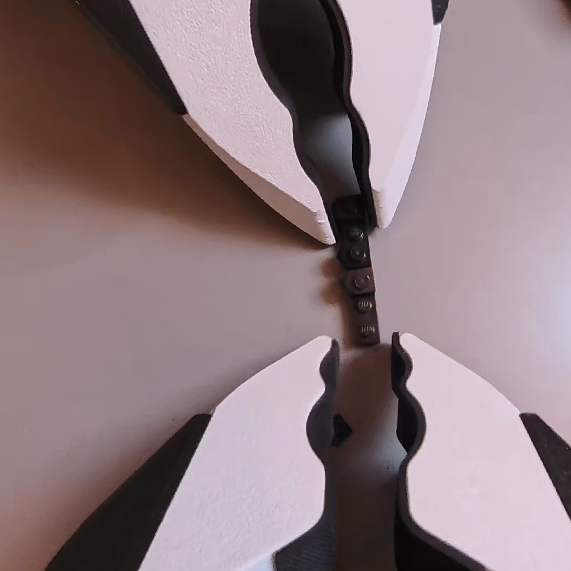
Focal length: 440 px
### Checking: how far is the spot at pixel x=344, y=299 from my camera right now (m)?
approximately 0.152 metres

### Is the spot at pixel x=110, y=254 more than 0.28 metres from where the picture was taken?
nope

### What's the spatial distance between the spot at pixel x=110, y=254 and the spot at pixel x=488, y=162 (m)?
approximately 0.137 metres

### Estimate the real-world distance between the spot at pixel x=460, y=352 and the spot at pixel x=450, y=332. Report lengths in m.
approximately 0.008 metres

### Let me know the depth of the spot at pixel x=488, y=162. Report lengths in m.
approximately 0.153 metres

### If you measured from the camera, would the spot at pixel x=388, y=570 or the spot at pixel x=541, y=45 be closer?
the spot at pixel x=388, y=570

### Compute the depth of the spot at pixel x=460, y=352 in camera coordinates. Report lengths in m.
approximately 0.139 metres

